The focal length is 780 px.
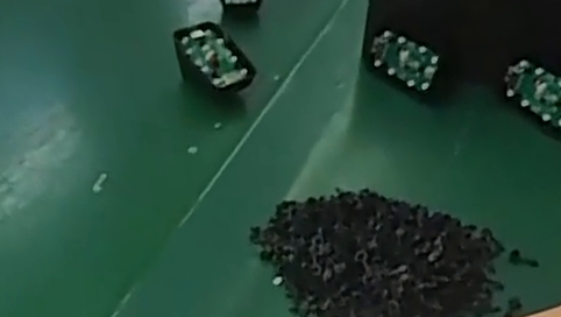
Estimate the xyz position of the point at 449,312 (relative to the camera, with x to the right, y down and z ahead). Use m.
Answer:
(0.091, 0.083, 0.419)

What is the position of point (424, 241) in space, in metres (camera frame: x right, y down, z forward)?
(0.083, 0.048, 0.450)

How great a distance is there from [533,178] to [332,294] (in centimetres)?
23.4

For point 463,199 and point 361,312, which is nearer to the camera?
point 361,312

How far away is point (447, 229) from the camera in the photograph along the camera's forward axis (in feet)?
1.520

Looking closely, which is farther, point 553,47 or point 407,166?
point 553,47

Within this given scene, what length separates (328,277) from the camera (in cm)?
42.6

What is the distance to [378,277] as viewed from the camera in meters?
0.426

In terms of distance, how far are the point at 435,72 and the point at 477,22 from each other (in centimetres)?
16.2

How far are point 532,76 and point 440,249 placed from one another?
198mm

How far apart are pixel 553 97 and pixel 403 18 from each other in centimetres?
17.4

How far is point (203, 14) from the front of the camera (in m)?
0.816

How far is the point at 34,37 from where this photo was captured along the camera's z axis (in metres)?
0.782

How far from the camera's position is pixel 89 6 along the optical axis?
2.580 feet

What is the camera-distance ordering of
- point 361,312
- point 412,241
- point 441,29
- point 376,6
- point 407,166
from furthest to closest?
point 441,29, point 376,6, point 407,166, point 412,241, point 361,312

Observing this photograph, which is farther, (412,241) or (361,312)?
(412,241)

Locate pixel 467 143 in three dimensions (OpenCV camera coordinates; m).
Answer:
(0.136, -0.011, 0.567)

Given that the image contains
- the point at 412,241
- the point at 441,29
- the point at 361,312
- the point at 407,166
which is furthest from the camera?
the point at 441,29

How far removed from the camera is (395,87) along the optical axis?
23.28 inches

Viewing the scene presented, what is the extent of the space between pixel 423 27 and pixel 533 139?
188 millimetres

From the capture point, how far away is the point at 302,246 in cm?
44.1

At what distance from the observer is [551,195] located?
590 millimetres

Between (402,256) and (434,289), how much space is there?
27mm
